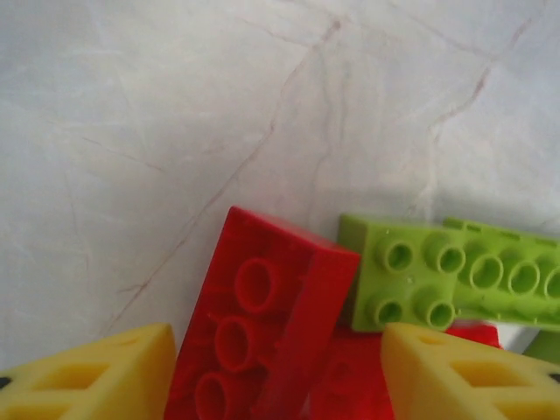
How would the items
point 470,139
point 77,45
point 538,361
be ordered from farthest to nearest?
point 470,139 > point 77,45 > point 538,361

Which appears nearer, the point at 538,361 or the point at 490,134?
the point at 538,361

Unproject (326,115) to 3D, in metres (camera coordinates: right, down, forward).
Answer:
(0.016, -0.029, 0.105)

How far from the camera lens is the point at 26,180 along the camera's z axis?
9.0 centimetres

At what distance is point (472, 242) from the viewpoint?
0.359 ft

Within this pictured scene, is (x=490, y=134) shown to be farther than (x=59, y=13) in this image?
Yes

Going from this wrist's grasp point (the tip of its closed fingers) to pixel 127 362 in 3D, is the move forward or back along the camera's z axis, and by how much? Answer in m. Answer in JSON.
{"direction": "back", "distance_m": 0.025}

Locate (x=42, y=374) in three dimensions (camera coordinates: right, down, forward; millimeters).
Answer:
(-44, 31, 64)

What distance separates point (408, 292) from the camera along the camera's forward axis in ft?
0.324

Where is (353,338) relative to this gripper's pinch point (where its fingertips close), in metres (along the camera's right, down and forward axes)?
(0.021, 0.001, 0.005)

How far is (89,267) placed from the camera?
0.096 meters

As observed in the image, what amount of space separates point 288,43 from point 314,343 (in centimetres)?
8.2

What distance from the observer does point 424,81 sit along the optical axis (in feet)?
0.361

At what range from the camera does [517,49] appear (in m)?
0.116

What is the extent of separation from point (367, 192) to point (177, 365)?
3.04 inches

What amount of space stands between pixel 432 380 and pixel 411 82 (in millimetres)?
87

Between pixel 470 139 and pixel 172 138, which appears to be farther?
pixel 470 139

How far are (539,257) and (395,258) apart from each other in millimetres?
63

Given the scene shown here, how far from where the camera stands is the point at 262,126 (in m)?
0.101

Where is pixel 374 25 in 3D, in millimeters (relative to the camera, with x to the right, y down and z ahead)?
(30, -56, 104)

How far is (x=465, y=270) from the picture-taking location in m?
0.108

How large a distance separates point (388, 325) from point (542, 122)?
9.7 cm

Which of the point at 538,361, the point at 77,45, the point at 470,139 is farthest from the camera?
the point at 470,139

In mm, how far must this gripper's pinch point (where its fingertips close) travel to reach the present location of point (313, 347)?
17

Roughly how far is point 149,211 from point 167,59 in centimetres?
4.2

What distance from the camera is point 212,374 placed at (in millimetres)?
84

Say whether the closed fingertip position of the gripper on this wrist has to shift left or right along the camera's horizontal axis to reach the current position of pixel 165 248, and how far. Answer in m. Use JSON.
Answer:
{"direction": "left", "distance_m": 0.033}
